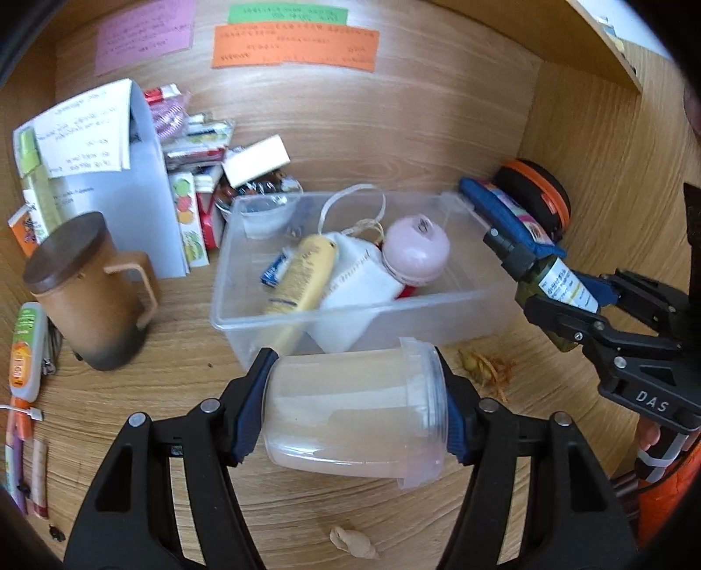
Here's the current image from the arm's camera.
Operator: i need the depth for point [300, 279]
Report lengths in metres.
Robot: About 0.206 m
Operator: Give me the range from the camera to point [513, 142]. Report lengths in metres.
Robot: About 0.394 m
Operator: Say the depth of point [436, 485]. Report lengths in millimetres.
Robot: About 144 mm
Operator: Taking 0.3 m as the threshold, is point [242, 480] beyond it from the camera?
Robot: No
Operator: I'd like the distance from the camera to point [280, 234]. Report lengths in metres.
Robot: About 0.302 m
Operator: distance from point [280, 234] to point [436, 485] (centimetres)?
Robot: About 29.1 cm
